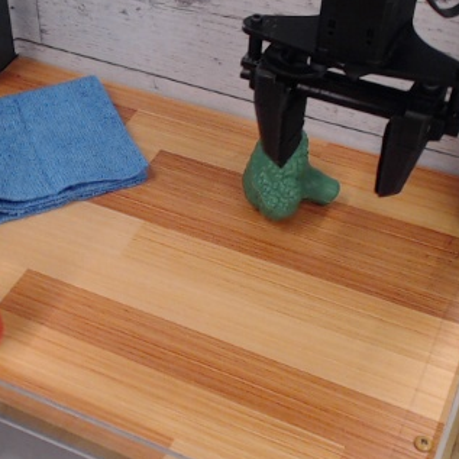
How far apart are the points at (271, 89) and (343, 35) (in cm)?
4.4
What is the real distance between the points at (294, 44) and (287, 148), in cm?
6.2
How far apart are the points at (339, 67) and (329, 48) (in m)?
0.009
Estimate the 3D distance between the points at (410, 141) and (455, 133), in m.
0.02
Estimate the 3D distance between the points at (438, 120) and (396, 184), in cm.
3.5
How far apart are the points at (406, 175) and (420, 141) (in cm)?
2.1
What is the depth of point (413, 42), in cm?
37.4
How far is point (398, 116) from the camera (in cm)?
36.7
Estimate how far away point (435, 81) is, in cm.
35.6
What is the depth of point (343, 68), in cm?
36.6
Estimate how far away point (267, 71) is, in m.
0.39
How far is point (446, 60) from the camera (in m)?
0.36
